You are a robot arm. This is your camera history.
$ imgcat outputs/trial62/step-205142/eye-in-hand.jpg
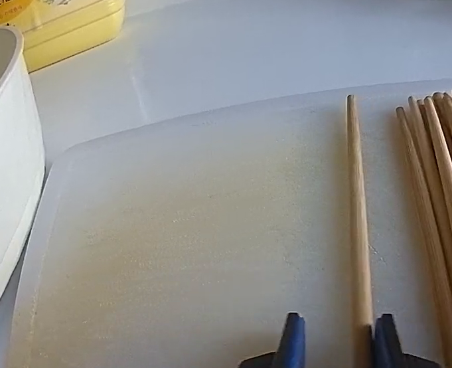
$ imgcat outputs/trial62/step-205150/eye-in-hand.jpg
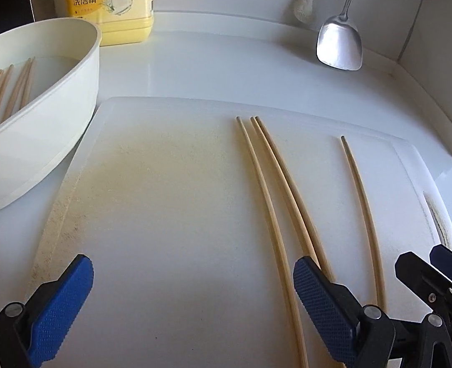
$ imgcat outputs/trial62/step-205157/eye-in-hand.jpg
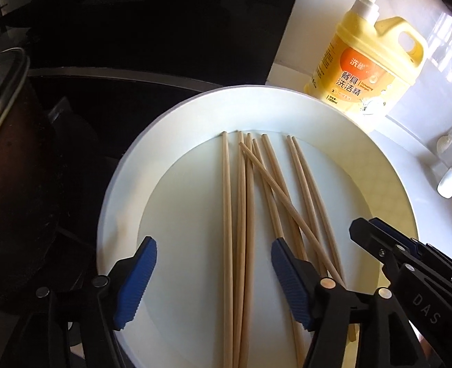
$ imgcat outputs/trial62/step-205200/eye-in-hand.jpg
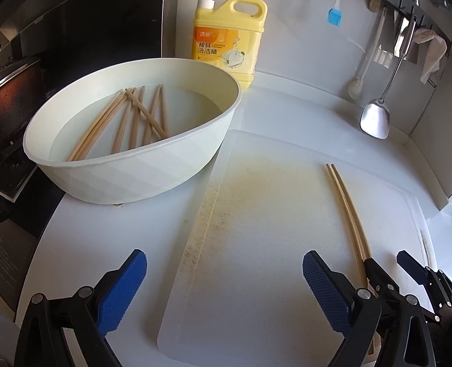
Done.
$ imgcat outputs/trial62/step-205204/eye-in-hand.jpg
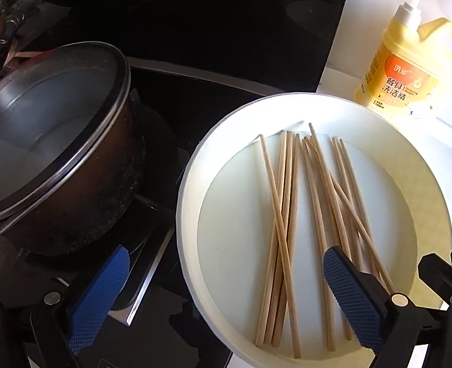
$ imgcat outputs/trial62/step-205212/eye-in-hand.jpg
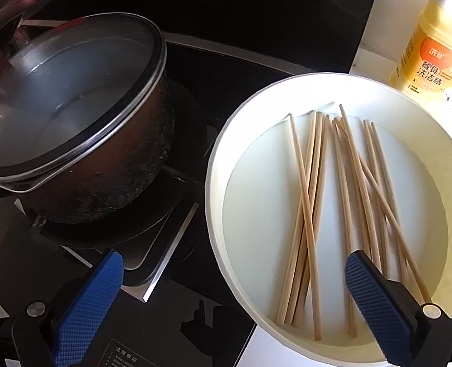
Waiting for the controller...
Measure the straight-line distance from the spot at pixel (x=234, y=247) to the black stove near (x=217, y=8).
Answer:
Around 33.5 centimeters
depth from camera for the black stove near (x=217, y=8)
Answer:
Around 35.1 centimeters
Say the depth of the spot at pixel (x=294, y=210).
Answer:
Around 26.1 centimeters
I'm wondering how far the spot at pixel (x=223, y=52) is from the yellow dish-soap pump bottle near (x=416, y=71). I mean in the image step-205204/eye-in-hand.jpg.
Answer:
Around 27.9 centimeters
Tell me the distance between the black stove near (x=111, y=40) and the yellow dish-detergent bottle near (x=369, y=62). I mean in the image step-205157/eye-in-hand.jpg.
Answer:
Around 35.4 centimeters
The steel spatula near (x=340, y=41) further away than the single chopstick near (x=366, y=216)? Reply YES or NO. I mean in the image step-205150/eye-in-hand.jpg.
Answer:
YES
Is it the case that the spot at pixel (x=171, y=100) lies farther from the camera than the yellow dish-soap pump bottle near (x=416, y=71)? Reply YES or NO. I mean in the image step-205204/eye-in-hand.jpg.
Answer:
YES
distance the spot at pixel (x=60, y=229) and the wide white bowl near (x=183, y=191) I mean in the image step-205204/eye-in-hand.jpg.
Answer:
Around 9.7 centimeters
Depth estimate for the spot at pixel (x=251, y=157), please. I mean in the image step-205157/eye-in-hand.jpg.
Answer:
Around 20.6 centimeters
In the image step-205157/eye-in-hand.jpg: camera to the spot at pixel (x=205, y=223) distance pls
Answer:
Around 17.5 centimeters
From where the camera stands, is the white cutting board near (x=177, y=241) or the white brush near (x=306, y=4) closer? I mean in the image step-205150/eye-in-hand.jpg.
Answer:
The white cutting board
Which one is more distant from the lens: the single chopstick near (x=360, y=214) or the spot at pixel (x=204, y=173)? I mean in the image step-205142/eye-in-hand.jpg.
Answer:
The spot at pixel (x=204, y=173)
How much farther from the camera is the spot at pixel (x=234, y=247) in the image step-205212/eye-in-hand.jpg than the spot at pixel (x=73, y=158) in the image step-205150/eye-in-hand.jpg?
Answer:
6.8 centimeters
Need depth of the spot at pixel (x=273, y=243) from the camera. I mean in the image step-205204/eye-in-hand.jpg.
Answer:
Around 22.5 centimeters
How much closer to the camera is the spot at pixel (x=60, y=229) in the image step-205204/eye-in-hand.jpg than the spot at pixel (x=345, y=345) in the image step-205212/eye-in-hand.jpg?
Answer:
5.9 centimeters
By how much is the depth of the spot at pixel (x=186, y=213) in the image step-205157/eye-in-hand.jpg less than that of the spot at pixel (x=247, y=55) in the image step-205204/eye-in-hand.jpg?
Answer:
15.0 centimeters
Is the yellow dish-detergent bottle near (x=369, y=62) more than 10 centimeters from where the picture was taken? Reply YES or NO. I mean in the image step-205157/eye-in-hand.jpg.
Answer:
YES
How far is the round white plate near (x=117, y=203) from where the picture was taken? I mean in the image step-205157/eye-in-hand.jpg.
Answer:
Around 12.0 centimeters
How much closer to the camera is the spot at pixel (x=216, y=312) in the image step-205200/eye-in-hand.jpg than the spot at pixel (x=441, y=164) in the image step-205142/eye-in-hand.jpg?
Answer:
3.2 centimeters
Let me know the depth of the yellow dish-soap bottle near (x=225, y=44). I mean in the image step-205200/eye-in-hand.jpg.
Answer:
Around 31.2 centimeters
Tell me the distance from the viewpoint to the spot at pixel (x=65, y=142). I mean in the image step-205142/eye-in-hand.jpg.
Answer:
Around 25.3 centimeters
